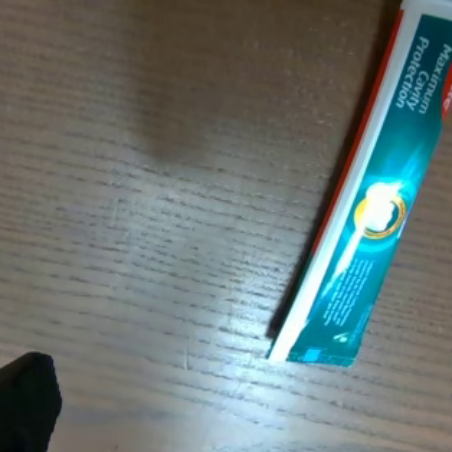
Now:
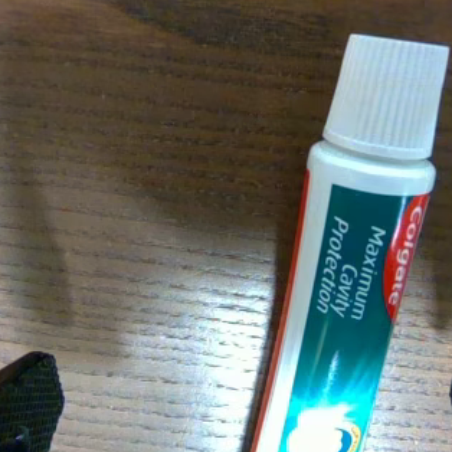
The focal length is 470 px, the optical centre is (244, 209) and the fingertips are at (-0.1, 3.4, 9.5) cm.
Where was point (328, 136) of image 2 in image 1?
out of view
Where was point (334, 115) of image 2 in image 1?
out of view
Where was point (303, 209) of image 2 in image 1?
[395, 33]
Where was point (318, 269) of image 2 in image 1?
[402, 75]
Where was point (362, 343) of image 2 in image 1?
[420, 134]
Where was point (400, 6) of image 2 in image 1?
out of view
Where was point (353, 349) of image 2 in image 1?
[413, 139]
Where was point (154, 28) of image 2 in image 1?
out of view
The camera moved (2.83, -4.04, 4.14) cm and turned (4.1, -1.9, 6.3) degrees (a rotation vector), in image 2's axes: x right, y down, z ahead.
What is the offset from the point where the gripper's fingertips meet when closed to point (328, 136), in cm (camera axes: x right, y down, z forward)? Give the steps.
Same point in image 1: out of view, so can't triangulate
Depth by eye ≈ 7.7 cm
Right of the camera = (x - centre x) · depth / focal length = (328 - 244) · 7.7 / 470 = 1.4 cm
Down from the camera = (y - centre y) · depth / focal length = (136 - 209) · 7.7 / 470 = -1.2 cm
From the fingertips = (right, down, depth) - fingertips = (1.4, -1.2, 7.7) - (-0.1, 3.4, 9.5) = (1.5, -4.6, -1.8) cm
Would the fingertips close on that exact spot? no
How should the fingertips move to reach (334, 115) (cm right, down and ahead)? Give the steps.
Same point in image 1: out of view, so can't triangulate
Depth by eye ≈ 7.6 cm
Right of the camera = (x - centre x) · depth / focal length = (334 - 244) · 7.6 / 470 = 1.5 cm
Down from the camera = (y - centre y) · depth / focal length = (115 - 209) · 7.6 / 470 = -1.5 cm
From the fingertips = (right, down, depth) - fingertips = (1.5, -1.5, 7.6) - (-0.1, 3.4, 9.5) = (1.6, -4.9, -1.9) cm
Would the fingertips close on that exact spot? no
